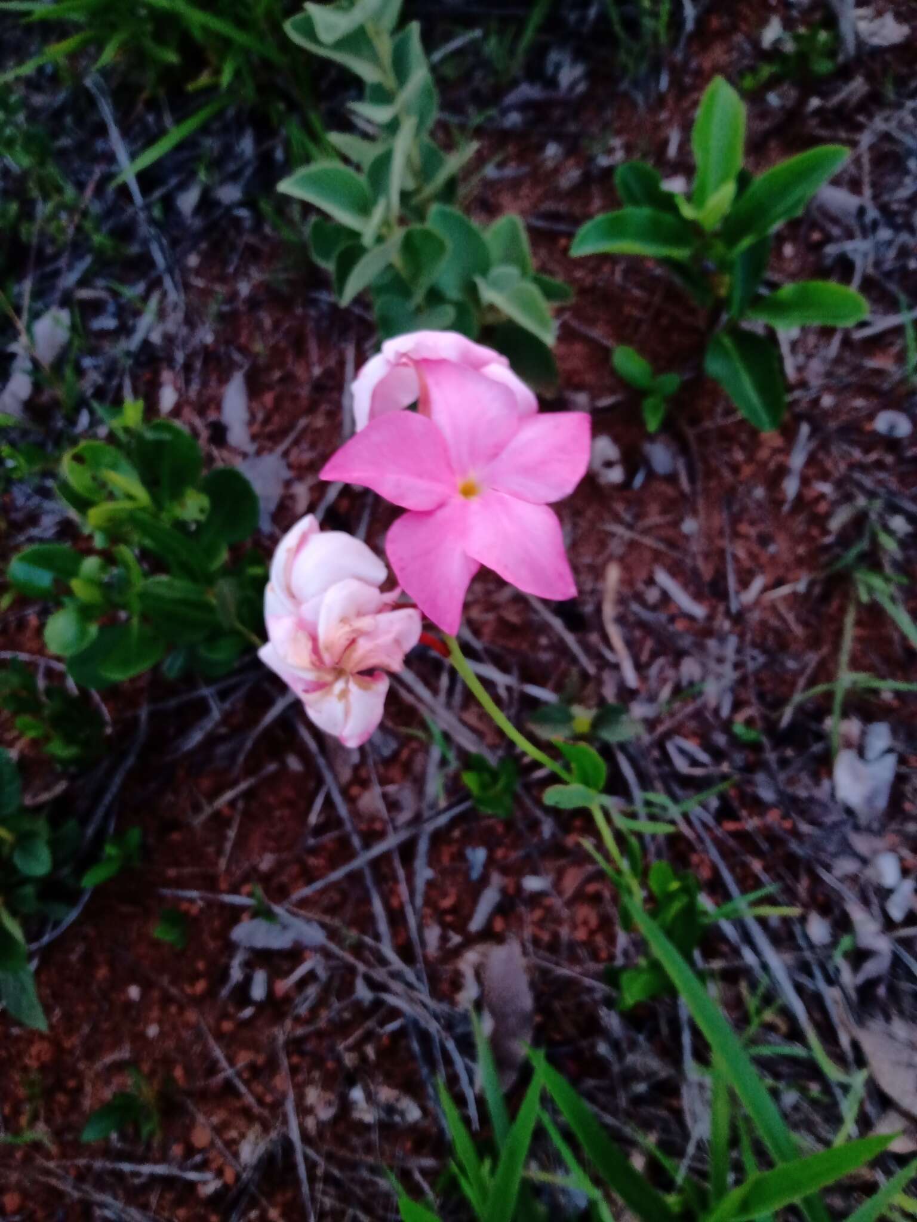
Q1. For this image, determine the depth of the five-petaled pink flower @ (468, 484).
a: 28.5 centimetres
b: 56.1 centimetres
A1. a

Q2. Estimate the camera's range to the small plant sprout @ (728, 248).
a: 58.5 centimetres
b: 39.2 centimetres
c: 17.6 centimetres
d: 26.2 centimetres
A2. b

Q3. How far is the dry brown leaf @ (507, 1008) from where the picture was taken?
a: 79.1 centimetres
b: 36.9 centimetres
c: 17.2 centimetres
A3. b

Q4. Compute the norm of the vector from the grass blade @ (491, 1084) to the small plant sprout @ (728, 248).
a: 58.8 centimetres
b: 27.6 centimetres
A4. b

Q5. Need depth of the pink petal @ (396, 461) from the camera.
a: 62.1 centimetres
b: 27.1 centimetres
c: 41.0 centimetres
d: 93.9 centimetres
A5. b

